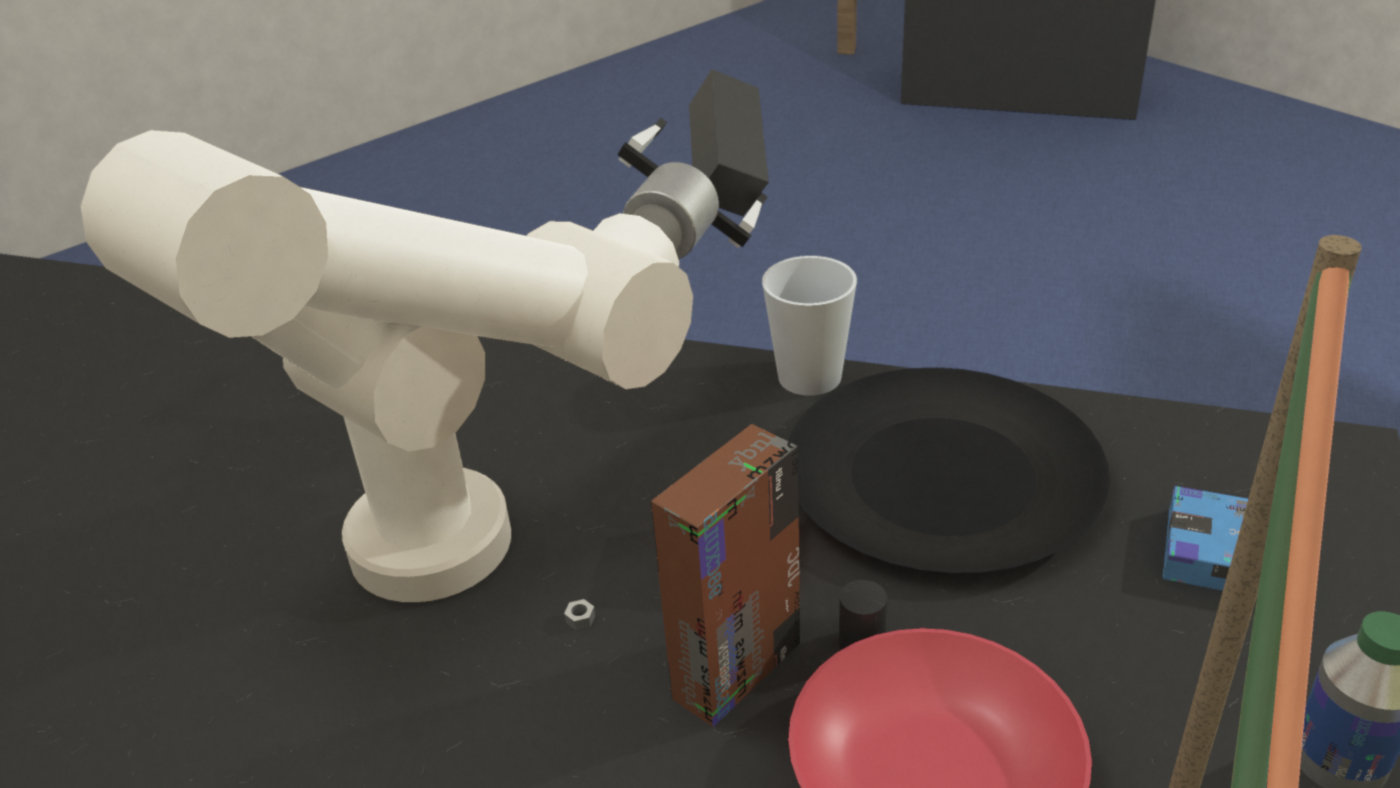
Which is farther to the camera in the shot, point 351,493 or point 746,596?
point 351,493

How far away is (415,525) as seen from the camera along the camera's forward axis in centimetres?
92.7

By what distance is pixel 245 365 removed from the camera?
3.991ft

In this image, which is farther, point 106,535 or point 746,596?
point 106,535

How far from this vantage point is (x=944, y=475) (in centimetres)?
101.9

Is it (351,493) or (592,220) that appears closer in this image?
(351,493)

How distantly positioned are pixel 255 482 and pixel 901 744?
59.8 centimetres

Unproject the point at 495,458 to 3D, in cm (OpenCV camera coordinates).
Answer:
(-17.8, 5.6, 107.7)

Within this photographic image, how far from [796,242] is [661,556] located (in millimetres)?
2408

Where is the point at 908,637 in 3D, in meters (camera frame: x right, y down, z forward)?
(0.142, 0.166, 0.844)

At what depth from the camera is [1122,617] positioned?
0.890 m

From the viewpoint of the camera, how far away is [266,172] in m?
0.705

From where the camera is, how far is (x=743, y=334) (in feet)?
9.166

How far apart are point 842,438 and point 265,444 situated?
515mm

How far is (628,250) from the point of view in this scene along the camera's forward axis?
89.4cm

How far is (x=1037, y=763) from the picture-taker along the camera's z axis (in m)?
0.783

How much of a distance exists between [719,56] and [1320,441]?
12.726 feet
